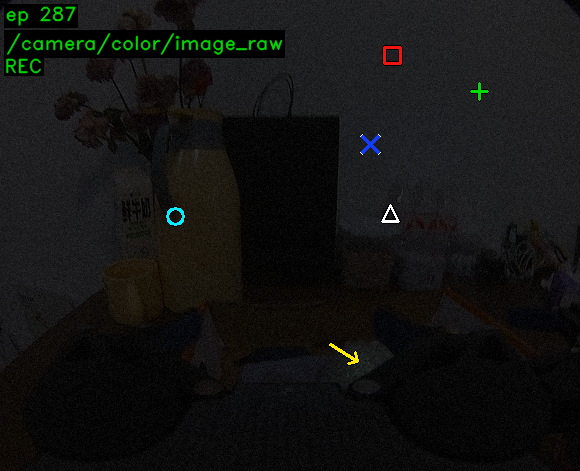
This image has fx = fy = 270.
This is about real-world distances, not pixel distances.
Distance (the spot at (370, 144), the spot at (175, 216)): 44.5 cm
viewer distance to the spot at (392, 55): 50.4 cm
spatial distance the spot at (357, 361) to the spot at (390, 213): 43.6 cm
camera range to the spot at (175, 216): 35.0 cm
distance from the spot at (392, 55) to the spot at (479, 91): 27.3 cm
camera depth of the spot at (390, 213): 56.6 cm
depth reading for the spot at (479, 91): 51.2 cm
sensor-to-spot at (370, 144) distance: 56.7 cm
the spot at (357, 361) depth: 19.6 cm
